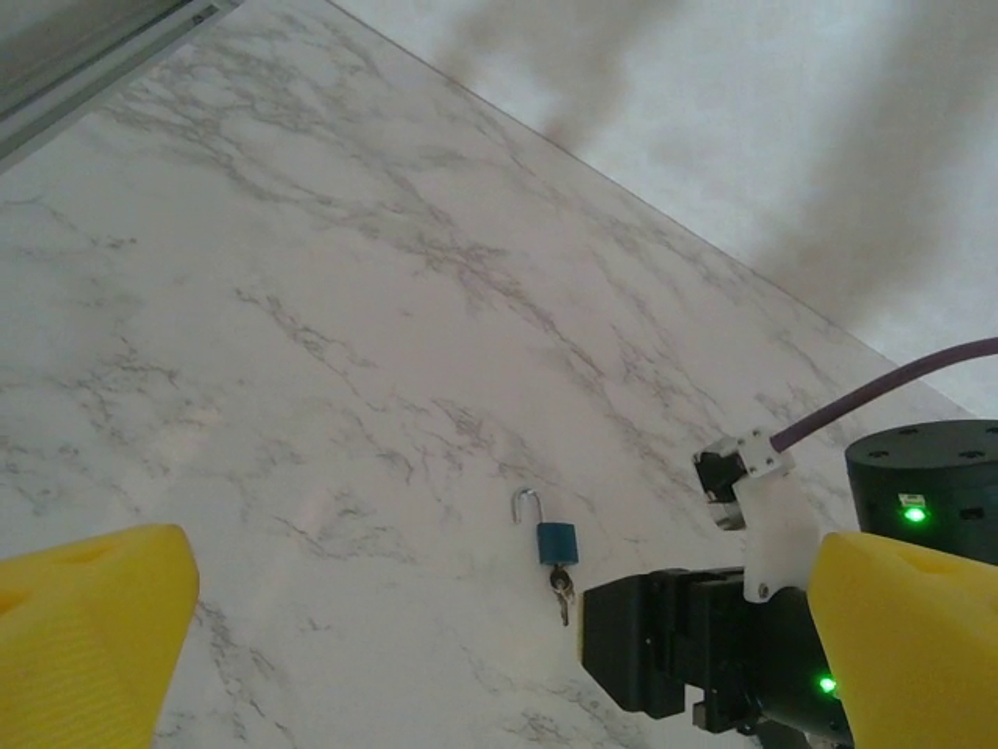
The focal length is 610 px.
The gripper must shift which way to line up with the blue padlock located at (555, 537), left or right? right
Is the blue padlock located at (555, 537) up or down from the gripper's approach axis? down
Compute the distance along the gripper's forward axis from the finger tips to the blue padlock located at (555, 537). 8.3 in
